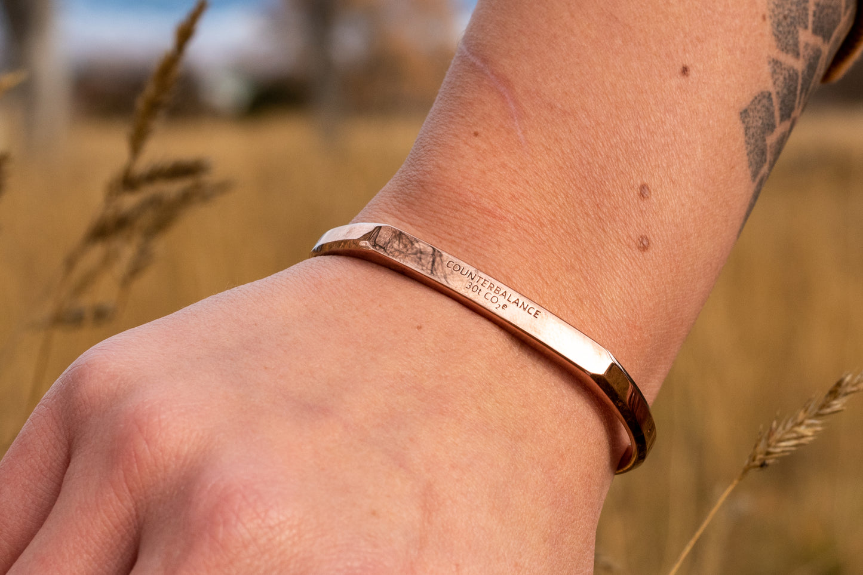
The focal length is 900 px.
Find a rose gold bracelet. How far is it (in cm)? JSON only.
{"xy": [506, 317], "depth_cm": 13.7}
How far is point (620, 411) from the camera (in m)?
0.143
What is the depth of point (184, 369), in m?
0.126
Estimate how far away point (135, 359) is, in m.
0.129
